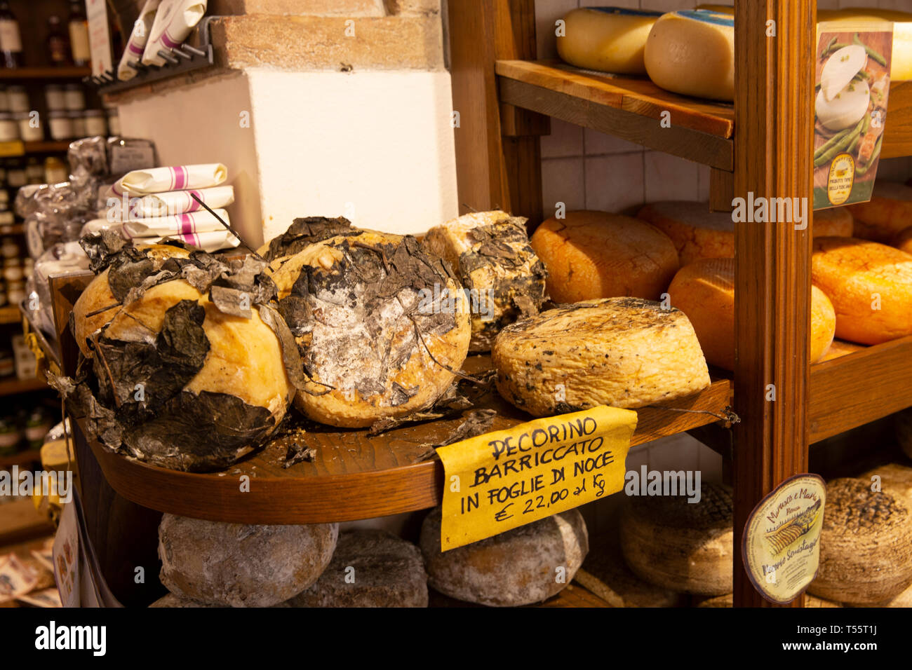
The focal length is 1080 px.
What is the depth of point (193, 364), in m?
0.888
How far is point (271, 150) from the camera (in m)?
1.222
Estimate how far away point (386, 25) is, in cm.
128.4
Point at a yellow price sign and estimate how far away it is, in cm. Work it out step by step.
Pixel: (532, 472)
Opposite edges: (444, 509), (635, 427)
Size in pixels = sqrt((635 - 444)^2 + (509 - 427)^2) = 208 px
Actual size: about 18.7 cm
Distance from the camera = focal length * actual size / size in pixels = 1080 * 18.7 / 208 = 97.1 cm
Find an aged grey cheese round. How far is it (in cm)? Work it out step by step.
Pixel: (599, 357)
Opposite edges: (493, 364), (701, 351)
Size in pixels = sqrt((701 - 493)^2 + (364 - 351)^2) = 208 px
Actual size: about 19.3 cm
Distance from the camera = focal length * actual size / size in pixels = 1080 * 19.3 / 208 = 100.2 cm
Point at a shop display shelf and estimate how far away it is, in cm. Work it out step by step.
Pixel: (354, 465)
Opposite edges: (126, 497), (728, 406)
Size in pixels = sqrt((728 - 126)^2 + (497 - 406)^2) = 609 px
Actual size: about 51.9 cm
Distance from the camera = focal length * actual size / size in pixels = 1080 * 51.9 / 609 = 92.0 cm
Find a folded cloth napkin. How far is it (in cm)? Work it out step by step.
Pixel: (169, 202)
Opposite edges: (108, 211), (233, 194)
Size in pixels = sqrt((233 - 108)^2 + (211 - 194)^2) = 126 px
Actual size: about 14.2 cm
Distance from the camera = focal length * actual size / size in pixels = 1080 * 14.2 / 126 = 121.7 cm
